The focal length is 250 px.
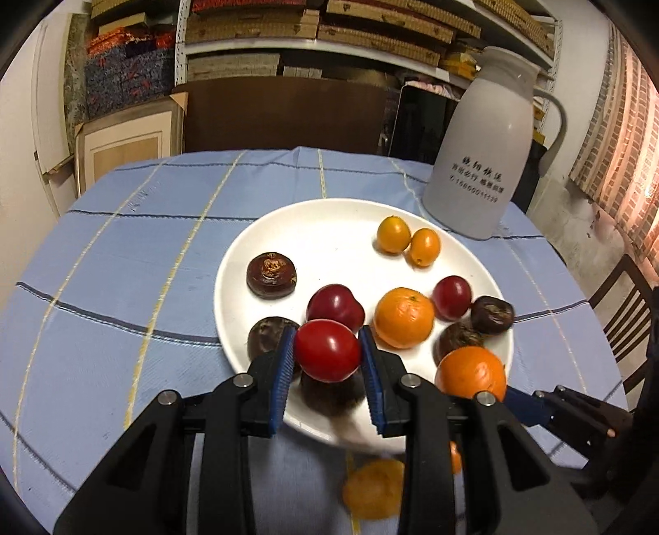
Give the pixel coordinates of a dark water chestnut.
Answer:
(271, 274)

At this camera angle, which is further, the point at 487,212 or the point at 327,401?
the point at 487,212

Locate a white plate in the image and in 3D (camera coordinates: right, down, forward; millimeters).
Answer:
[329,230], at (4, -45, 277)

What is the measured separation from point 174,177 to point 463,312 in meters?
0.459

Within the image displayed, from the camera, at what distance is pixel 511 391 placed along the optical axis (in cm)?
10.7

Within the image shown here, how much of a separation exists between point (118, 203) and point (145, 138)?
0.774 m

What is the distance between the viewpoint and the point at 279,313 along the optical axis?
199mm

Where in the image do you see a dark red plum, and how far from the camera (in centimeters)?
(336, 307), 16.6 centimeters

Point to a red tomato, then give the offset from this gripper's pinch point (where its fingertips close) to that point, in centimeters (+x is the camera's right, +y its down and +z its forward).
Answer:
[327, 350], offset (0.1, -0.1, -2.5)

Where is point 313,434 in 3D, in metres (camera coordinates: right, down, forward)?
(-0.006, 0.085, 0.111)

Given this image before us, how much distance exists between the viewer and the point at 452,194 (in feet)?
1.071

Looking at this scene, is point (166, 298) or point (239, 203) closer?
point (166, 298)

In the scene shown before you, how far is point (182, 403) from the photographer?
66mm

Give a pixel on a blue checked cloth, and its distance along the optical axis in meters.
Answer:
(123, 263), 0.216 meters

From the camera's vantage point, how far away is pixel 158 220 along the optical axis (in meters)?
0.275

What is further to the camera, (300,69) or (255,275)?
(300,69)

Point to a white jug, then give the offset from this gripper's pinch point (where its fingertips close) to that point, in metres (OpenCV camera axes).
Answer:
(489, 144), offset (0.218, -0.204, 0.123)

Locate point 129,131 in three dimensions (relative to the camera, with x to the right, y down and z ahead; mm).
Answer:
(-842, -600, 714)

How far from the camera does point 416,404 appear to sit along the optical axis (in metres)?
0.066

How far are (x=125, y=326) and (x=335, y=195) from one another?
0.318 metres

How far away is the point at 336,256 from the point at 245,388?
196mm

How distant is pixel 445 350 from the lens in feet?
0.567

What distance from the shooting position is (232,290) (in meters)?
0.181
